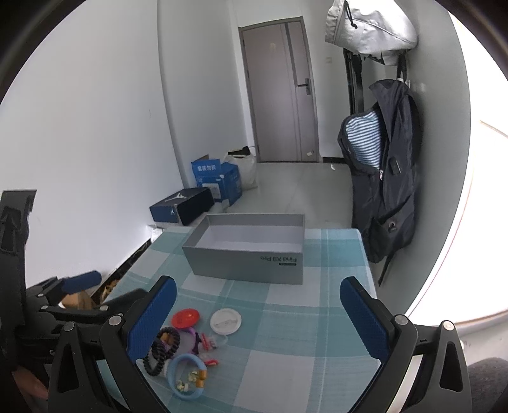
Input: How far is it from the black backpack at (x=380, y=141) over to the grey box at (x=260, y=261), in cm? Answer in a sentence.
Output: The vector from the black backpack at (x=380, y=141) to the grey box at (x=260, y=261) has a length of 40 centimetres.
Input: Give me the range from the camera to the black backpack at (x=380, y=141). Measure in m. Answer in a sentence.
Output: The distance from the camera to the black backpack at (x=380, y=141) is 0.38 metres.
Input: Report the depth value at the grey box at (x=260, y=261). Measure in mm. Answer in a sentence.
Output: Measured from the camera, the grey box at (x=260, y=261) is 262 millimetres away.
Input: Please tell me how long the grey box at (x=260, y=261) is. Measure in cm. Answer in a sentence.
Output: Measured end to end, the grey box at (x=260, y=261) is approximately 20 centimetres.
